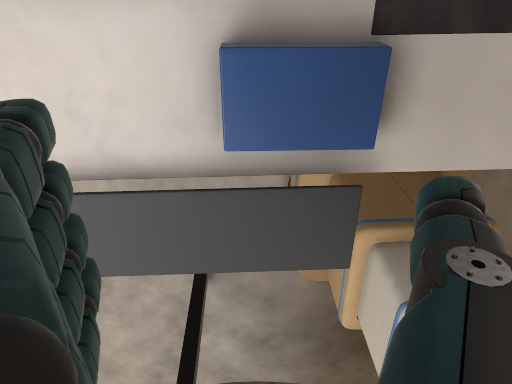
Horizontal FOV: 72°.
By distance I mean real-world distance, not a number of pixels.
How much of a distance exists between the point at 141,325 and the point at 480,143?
1570mm

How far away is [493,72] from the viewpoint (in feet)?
1.075

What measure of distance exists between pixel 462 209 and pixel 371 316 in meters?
0.731

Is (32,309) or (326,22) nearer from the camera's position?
(32,309)

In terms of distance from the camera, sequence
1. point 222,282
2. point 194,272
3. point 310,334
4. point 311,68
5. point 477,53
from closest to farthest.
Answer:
point 311,68
point 477,53
point 194,272
point 222,282
point 310,334

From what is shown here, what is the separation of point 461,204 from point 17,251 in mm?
150

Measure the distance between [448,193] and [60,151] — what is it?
343 mm

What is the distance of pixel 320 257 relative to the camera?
398mm

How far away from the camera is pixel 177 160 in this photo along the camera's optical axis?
14.23 inches

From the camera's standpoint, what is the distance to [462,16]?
302 millimetres

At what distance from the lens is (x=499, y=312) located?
3.72 inches

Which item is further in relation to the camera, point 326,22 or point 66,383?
point 326,22

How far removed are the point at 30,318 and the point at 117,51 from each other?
0.989 ft

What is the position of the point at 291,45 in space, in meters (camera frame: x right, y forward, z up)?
(0.029, 0.290, 0.120)

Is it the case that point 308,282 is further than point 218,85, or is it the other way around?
point 308,282

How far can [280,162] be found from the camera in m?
0.367

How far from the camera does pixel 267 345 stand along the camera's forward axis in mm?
1687

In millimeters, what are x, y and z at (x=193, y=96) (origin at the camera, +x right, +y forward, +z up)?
(-58, 329, 89)

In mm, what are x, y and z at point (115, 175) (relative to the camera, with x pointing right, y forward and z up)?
(-146, 368, 17)

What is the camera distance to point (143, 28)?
0.981ft

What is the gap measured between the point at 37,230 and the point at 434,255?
130 mm

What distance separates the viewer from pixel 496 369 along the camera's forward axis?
0.080 metres

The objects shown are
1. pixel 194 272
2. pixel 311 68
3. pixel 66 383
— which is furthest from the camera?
pixel 194 272
